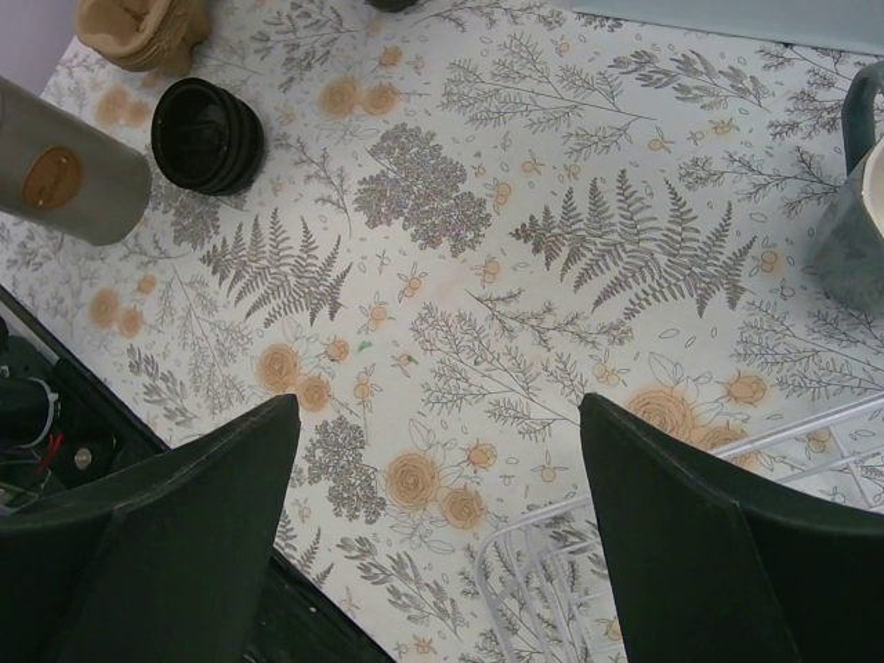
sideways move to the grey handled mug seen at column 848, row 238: 18.9cm to the right
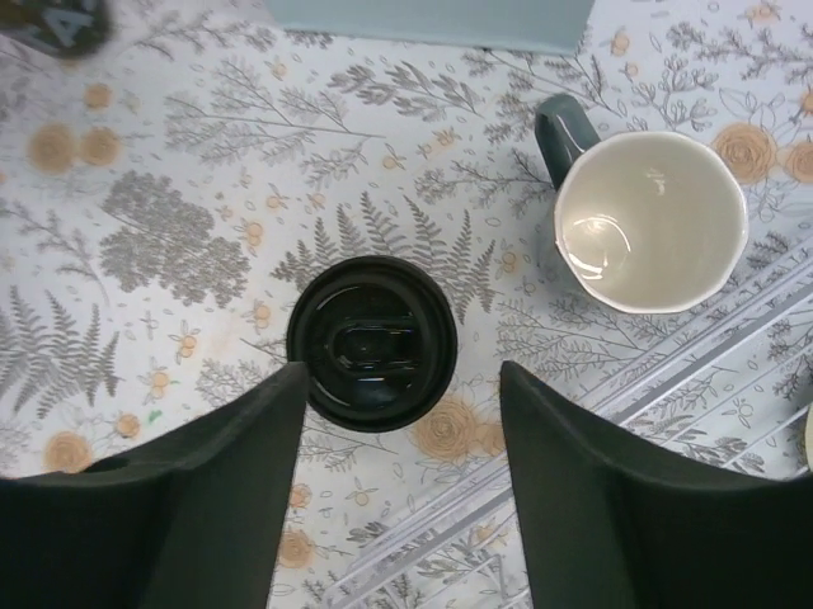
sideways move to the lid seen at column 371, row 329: 1.6cm to the left
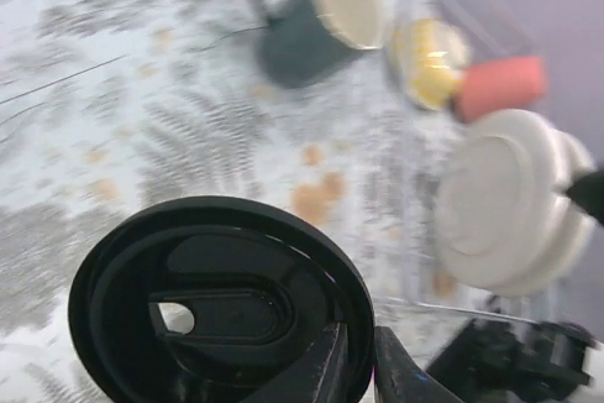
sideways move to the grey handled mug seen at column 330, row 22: 2.8cm to the left
